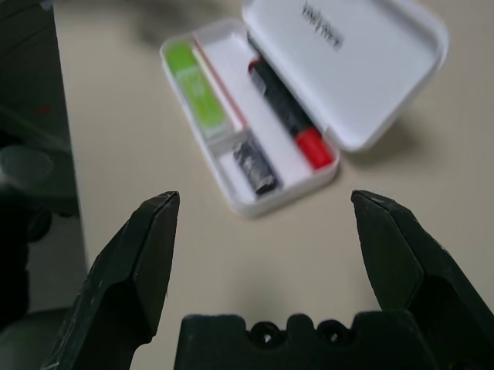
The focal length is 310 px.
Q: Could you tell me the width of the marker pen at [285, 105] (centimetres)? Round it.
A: 2 cm
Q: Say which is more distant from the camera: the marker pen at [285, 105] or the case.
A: the marker pen
